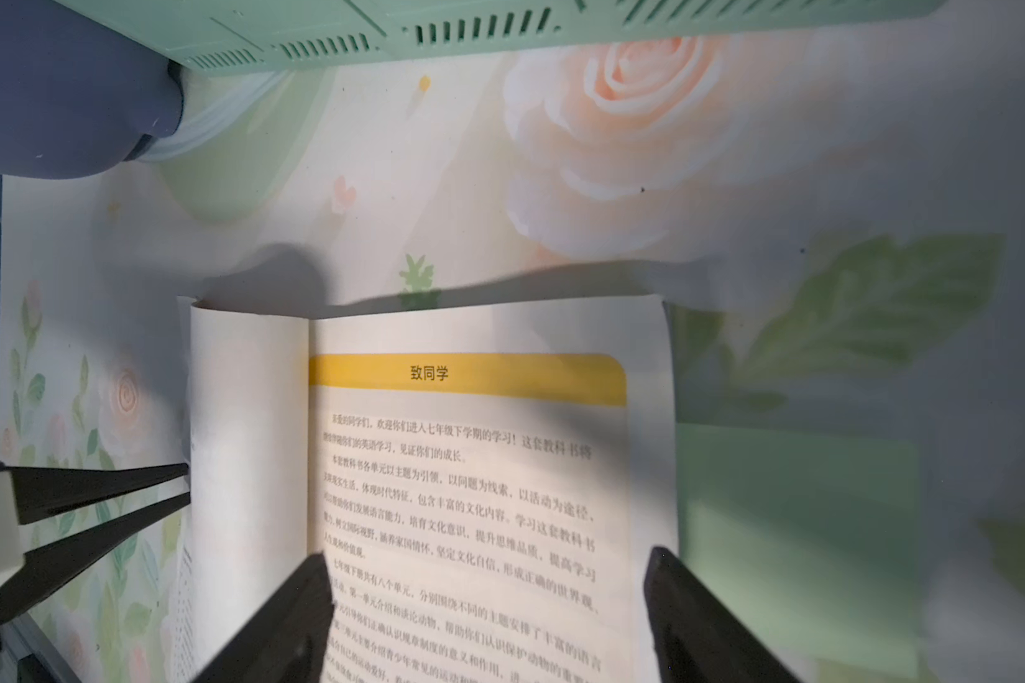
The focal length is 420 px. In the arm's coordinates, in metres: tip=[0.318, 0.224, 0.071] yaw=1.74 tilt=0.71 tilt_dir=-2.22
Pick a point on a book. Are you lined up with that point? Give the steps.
Book: at (452, 447)
Spot straight below the gripper: (559, 486)
Error right in the picture ~ -0.044 m
Error up in the picture ~ 0.006 m
Picture right, in the arm's axes = (cos(yaw), sin(yaw)) = (cos(1.74), sin(1.74)) = (-0.168, 0.986)
Picture up, in the arm's axes = (-sin(yaw), cos(yaw)) = (-0.986, -0.168)
Move = error right * picture right + error up * picture up = -0.044 * (-0.168, 0.986) + 0.006 * (-0.986, -0.168) = (0.001, -0.044) m
Target = tip + move = (0.318, 0.224) + (0.001, -0.044) = (0.319, 0.180) m
Length of the move = sqrt(0.001**2 + (-0.044)**2) = 0.044 m
Lined up (within 0.02 m)? 0.044 >= 0.02, so no
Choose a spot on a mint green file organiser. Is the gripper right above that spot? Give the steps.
Mint green file organiser: at (240, 7)
Spot straight below the gripper: (559, 486)
Error right in the picture ~ -0.113 m
Error up in the picture ~ 0.167 m
Picture right, in the arm's axes = (cos(yaw), sin(yaw)) = (cos(1.74), sin(1.74)) = (-0.168, 0.986)
Picture up, in the arm's axes = (-sin(yaw), cos(yaw)) = (-0.986, -0.168)
Move = error right * picture right + error up * picture up = -0.113 * (-0.168, 0.986) + 0.167 * (-0.986, -0.168) = (-0.146, -0.139) m
Target = tip + move = (0.318, 0.224) + (-0.146, -0.139) = (0.172, 0.085) m
Length of the move = sqrt((-0.146)**2 + (-0.139)**2) = 0.202 m
Lined up (within 0.02 m)? 0.202 >= 0.02, so no
